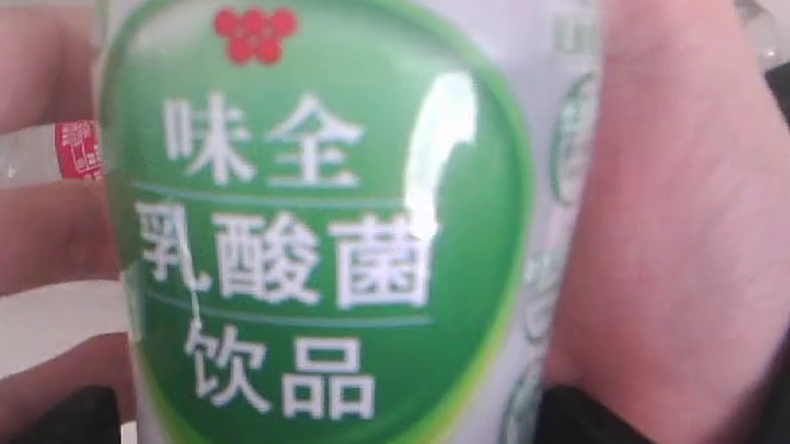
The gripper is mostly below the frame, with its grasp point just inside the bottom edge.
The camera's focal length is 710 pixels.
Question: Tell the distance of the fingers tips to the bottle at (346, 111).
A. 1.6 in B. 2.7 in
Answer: B.

